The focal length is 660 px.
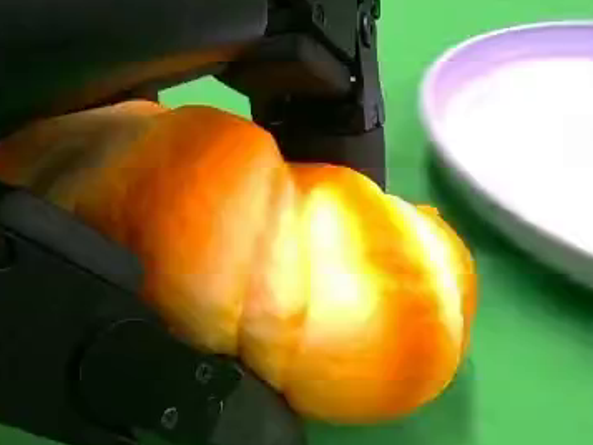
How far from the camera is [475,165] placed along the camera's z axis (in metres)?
0.240

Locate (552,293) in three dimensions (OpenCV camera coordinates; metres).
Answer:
(0.075, 0.021, 0.193)

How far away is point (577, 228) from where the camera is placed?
21.5 cm

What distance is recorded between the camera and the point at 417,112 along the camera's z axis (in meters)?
0.285

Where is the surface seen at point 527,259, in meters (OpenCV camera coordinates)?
(0.071, 0.012, 0.205)

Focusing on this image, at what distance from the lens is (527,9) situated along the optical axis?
0.399 meters

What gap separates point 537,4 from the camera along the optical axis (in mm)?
407

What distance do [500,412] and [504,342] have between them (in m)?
0.024

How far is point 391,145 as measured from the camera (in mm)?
262

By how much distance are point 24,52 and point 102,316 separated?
0.122 feet

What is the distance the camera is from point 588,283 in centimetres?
17.8

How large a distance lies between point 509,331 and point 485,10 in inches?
10.70

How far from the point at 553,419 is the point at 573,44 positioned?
0.205 metres

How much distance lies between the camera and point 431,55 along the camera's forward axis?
1.107 feet

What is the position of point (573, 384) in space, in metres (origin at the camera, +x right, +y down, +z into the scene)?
(0.070, 0.041, 0.166)

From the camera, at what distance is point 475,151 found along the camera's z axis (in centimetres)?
24.7
